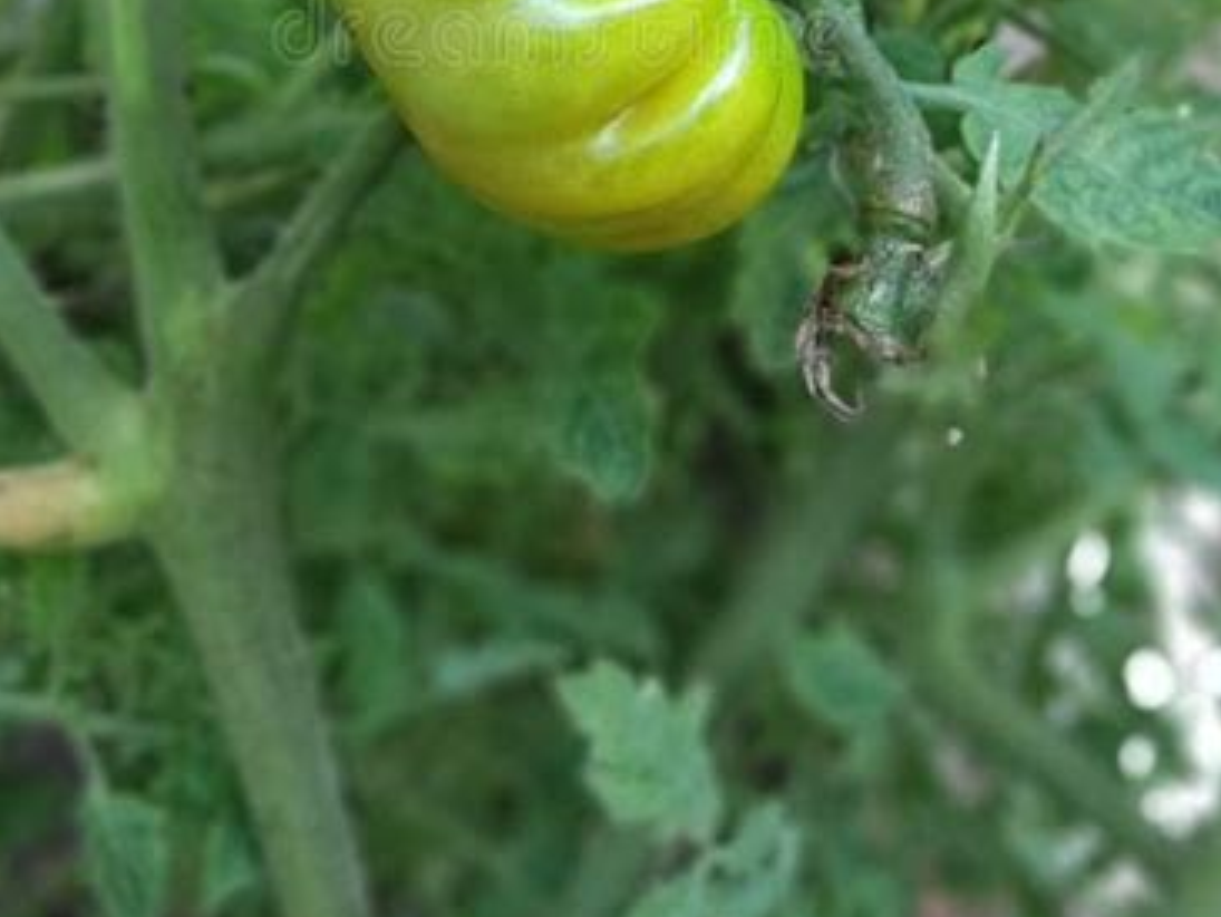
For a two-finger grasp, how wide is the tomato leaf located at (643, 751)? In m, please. 0.020 m
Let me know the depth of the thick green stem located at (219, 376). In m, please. 0.483 m
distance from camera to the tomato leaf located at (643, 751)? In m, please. 0.518 m
